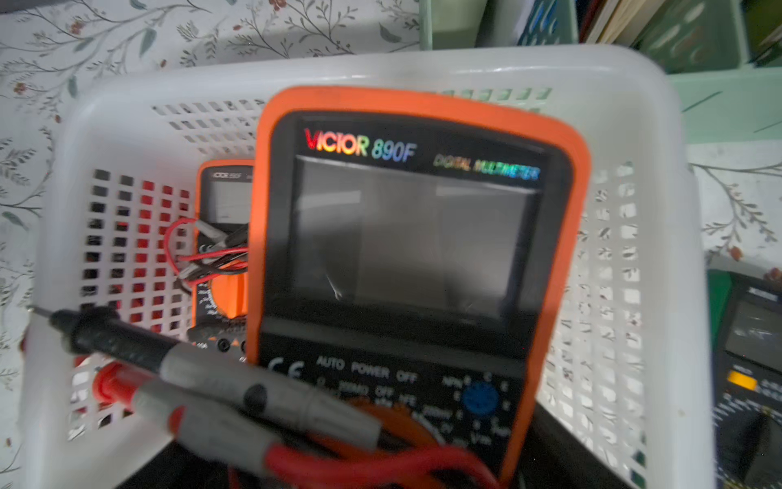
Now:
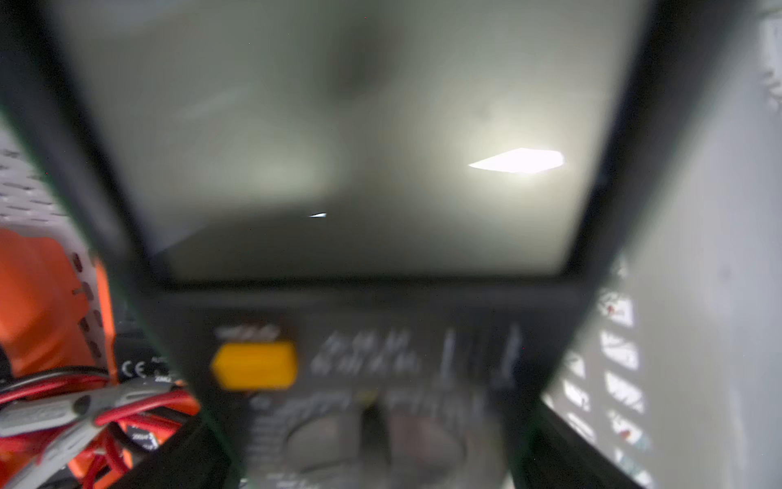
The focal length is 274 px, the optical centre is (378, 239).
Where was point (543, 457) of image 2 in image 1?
on the gripper
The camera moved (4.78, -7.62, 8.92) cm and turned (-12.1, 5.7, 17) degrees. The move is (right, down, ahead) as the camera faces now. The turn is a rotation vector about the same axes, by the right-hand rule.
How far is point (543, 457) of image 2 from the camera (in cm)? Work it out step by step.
Same point in image 1: it moves with the camera, so can't triangulate
Depth by eye ≈ 7.3 cm
